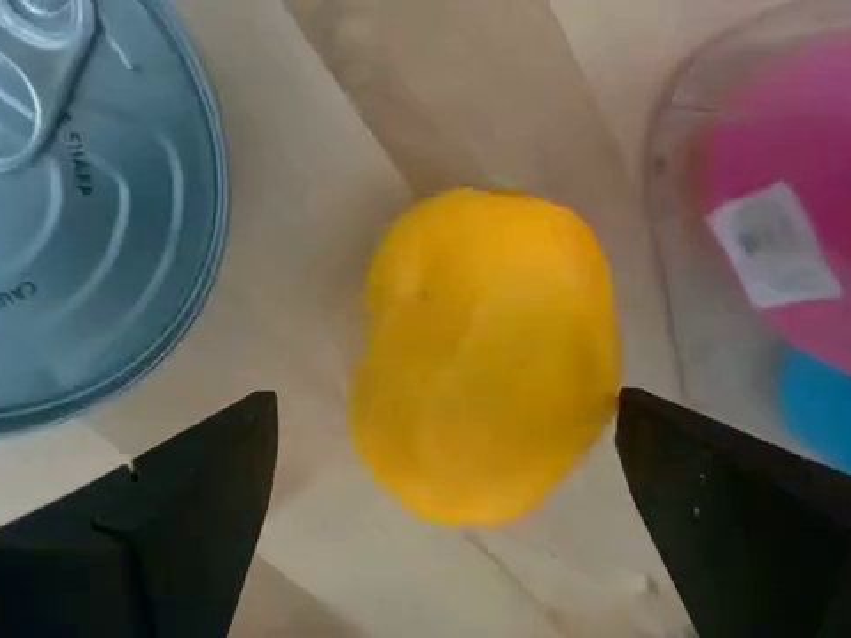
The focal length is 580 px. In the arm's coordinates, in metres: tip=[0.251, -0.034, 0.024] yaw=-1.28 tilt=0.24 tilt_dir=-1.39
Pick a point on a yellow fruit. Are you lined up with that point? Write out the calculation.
Yellow fruit: pixel (490, 355)
Going straight down, the gripper lands at: (454, 412)
Error right in the image: about 0.003 m
Error up in the image: about 0.016 m
Image right, in the arm's axes = (cos(yaw), sin(yaw)) = (cos(-1.28), sin(-1.28)) = (0.287, -0.958)
Image up, in the arm's axes = (-sin(yaw), cos(yaw)) = (0.958, 0.287)
Move = error right * image right + error up * image up = 0.003 * (0.287, -0.958) + 0.016 * (0.958, 0.287) = (0.016, 0.002) m
Goal = tip + move = (0.251, -0.034) + (0.016, 0.002) = (0.267, -0.032) m
Length of the move = sqrt(0.016^2 + 0.002^2) = 0.016 m
Lined up (within 0.02 m)? 0.016 < 0.02, so yes
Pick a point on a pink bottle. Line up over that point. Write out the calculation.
Pink bottle: pixel (828, 231)
Going straight down, the gripper lands at: (454, 412)
Error right in the image: about 0.080 m
Error up in the image: about 0.030 m
Image right, in the arm's axes = (cos(yaw), sin(yaw)) = (cos(-1.28), sin(-1.28)) = (0.287, -0.958)
Image up, in the arm's axes = (-sin(yaw), cos(yaw)) = (0.958, 0.287)
Move = error right * image right + error up * image up = 0.080 * (0.287, -0.958) + 0.030 * (0.958, 0.287) = (0.052, -0.068) m
Goal = tip + move = (0.251, -0.034) + (0.052, -0.068) = (0.303, -0.102) m
Length of the move = sqrt(0.052^2 + (-0.068)^2) = 0.086 m
Lined up before moving (within 0.02 m)? 0.086 >= 0.02, so no
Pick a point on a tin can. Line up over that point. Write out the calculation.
Tin can: pixel (4, 211)
Going straight down, the gripper lands at: (454, 412)
Error right in the image: about -0.071 m
Error up in the image: about 0.040 m
Image right, in the arm's axes = (cos(yaw), sin(yaw)) = (cos(-1.28), sin(-1.28)) = (0.287, -0.958)
Image up, in the arm's axes = (-sin(yaw), cos(yaw)) = (0.958, 0.287)
Move = error right * image right + error up * image up = -0.071 * (0.287, -0.958) + 0.040 * (0.958, 0.287) = (0.018, 0.079) m
Goal = tip + move = (0.251, -0.034) + (0.018, 0.079) = (0.269, 0.045) m
Length of the move = sqrt(0.018^2 + 0.079^2) = 0.081 m
Lined up before moving (within 0.02 m)? 0.081 >= 0.02, so no
